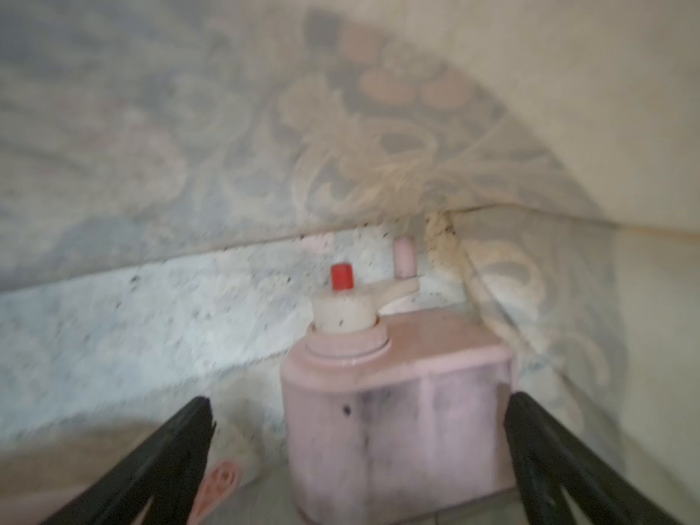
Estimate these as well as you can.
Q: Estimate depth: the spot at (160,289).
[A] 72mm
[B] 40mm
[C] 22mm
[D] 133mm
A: [D] 133mm
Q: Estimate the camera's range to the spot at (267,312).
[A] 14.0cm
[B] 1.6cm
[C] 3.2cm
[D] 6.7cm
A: [A] 14.0cm
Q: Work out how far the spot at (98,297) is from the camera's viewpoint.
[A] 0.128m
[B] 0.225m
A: [A] 0.128m
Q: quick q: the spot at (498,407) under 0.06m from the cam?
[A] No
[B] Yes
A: [A] No
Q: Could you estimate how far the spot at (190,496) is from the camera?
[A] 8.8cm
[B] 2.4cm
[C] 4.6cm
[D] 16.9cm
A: [A] 8.8cm
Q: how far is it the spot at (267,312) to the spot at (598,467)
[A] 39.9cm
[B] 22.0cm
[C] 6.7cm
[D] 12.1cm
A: [D] 12.1cm
